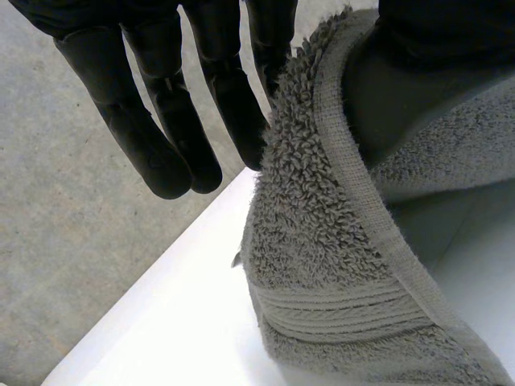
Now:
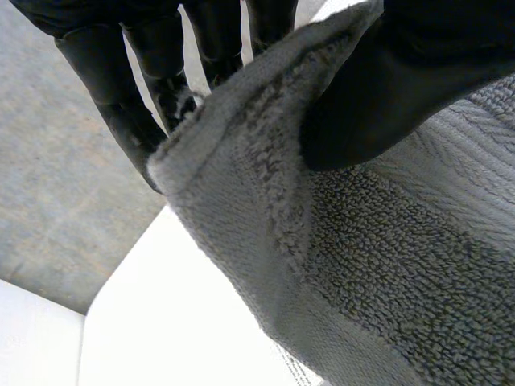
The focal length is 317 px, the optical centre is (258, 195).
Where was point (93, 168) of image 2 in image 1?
[69, 244]
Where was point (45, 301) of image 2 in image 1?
out of view
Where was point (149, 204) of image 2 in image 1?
[119, 281]
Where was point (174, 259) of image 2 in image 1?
[131, 347]
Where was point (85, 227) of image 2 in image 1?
[51, 301]
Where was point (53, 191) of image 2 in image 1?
[25, 264]
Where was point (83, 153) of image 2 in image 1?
[62, 229]
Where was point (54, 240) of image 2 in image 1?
[15, 314]
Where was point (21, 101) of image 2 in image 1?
[12, 180]
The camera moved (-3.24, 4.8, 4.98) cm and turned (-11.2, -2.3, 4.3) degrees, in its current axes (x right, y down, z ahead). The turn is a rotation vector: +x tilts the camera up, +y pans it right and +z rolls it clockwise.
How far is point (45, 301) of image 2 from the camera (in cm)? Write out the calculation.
In image 1: out of view, so can't triangulate
Estimated depth ≈ 54.1 cm
